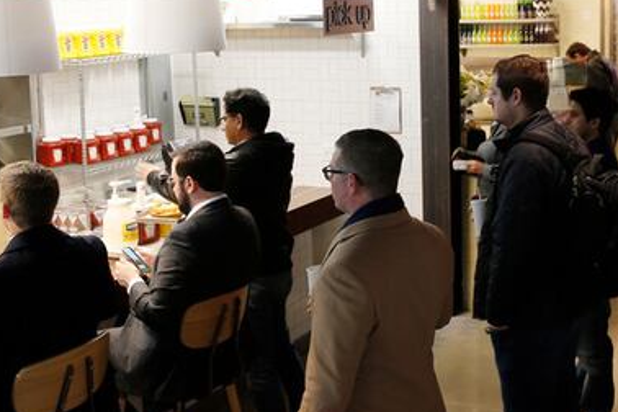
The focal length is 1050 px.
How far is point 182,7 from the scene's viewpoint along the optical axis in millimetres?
5842

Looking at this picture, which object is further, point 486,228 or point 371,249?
point 486,228

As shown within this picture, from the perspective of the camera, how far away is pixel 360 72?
732 cm

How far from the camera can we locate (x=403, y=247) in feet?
9.85

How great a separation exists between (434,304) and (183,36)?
3.22 metres

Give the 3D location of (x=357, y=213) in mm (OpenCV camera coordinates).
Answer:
(143, 21, 3084)

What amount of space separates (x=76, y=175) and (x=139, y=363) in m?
3.48

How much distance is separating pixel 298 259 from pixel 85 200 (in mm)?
1376

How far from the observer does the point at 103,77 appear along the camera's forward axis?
819 cm

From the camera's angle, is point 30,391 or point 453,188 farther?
point 453,188

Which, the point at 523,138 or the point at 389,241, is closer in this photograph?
the point at 389,241

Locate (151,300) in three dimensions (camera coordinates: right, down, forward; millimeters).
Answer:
(-591, 351, 4068)

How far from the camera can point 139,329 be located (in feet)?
13.5

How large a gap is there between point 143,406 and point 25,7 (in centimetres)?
205

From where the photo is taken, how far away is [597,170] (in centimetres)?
444

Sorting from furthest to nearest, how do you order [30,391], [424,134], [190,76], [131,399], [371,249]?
1. [190,76]
2. [424,134]
3. [131,399]
4. [30,391]
5. [371,249]

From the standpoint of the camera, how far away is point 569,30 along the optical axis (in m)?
11.6

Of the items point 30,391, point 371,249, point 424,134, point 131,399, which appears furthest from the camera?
point 424,134

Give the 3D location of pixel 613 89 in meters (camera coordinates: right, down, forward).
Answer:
(2.45, -0.94, 8.20)

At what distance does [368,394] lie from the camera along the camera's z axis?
304 cm

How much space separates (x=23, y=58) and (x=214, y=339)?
1804mm

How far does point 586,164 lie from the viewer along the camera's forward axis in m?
4.15

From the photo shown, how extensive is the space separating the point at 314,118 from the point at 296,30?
0.66 metres
